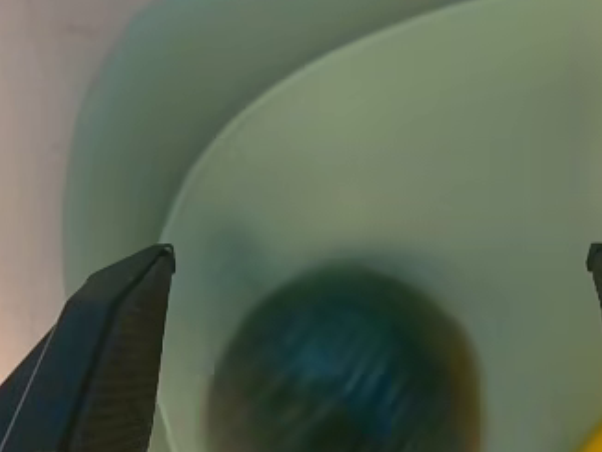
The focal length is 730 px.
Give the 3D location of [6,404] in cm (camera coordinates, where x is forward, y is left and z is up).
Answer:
(8.7, 3.5, -2.1)

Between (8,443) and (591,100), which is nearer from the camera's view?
(8,443)

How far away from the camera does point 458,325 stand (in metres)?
0.184

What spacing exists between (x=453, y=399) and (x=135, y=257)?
9.4 centimetres

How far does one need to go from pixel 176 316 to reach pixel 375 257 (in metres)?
0.049

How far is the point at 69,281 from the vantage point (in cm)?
16.3

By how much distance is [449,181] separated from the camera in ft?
0.566

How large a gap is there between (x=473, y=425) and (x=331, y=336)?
0.052 meters

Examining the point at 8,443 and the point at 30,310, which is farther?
the point at 30,310

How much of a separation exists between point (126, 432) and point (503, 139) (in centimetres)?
11.2

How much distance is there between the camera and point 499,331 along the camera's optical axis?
0.614 ft

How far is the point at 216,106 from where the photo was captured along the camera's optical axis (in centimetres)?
15.8

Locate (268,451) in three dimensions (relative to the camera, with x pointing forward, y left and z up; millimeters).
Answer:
(166, 7, -51)

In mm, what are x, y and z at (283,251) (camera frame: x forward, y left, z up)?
(170, 4, -6)

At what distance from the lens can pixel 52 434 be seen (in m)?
0.082

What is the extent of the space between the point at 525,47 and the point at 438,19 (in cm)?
2.3

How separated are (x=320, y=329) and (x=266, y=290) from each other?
0.016 metres

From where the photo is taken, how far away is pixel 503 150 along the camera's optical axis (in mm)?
173

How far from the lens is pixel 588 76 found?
0.171 metres

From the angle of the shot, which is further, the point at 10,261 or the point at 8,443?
the point at 10,261

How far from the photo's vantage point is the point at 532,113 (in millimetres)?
171
